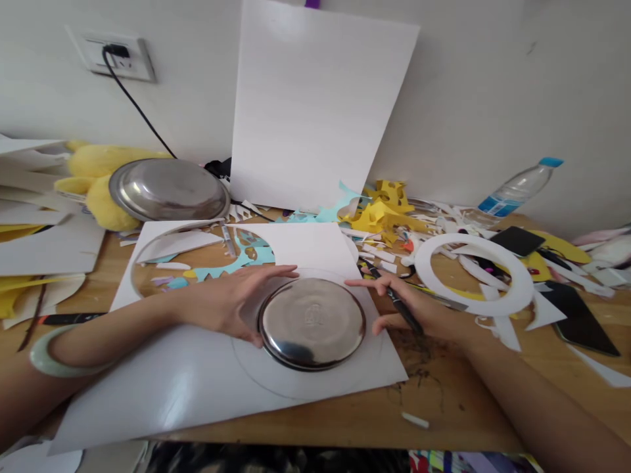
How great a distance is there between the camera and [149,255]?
0.32 metres

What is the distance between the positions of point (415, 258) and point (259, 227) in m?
0.29

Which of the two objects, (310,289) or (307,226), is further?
(307,226)

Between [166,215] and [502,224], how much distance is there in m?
0.85

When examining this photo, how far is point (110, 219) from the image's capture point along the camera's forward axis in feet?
1.01

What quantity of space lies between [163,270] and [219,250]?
8.8cm

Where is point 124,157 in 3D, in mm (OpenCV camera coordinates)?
(-343, -189, 363)

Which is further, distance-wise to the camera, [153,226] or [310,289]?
[153,226]

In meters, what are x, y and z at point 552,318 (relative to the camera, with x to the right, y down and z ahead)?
(0.371, 0.170, 0.341)

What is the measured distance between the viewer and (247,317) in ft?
0.88

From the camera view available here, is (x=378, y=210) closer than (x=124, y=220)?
No

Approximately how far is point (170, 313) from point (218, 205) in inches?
10.97

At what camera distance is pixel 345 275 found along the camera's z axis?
1.094 feet

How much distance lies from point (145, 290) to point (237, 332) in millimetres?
178

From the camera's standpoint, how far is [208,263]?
0.33 metres

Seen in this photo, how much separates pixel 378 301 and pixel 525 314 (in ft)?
0.84

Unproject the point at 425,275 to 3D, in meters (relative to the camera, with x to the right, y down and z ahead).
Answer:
(0.185, 0.087, 0.359)

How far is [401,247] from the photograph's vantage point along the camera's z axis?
1.421ft

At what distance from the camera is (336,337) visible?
236 mm

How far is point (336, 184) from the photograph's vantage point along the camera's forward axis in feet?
1.42

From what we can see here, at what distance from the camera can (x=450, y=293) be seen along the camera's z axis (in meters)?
0.35
